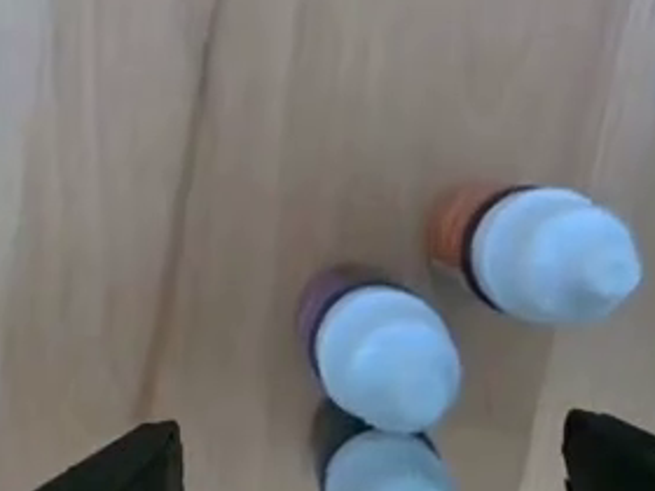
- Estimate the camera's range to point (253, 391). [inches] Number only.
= 5.1
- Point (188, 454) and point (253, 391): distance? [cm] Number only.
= 1.6
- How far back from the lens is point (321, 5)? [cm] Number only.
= 12.4
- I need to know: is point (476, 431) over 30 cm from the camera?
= No.
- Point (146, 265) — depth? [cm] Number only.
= 12.6
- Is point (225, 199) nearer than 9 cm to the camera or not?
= No.
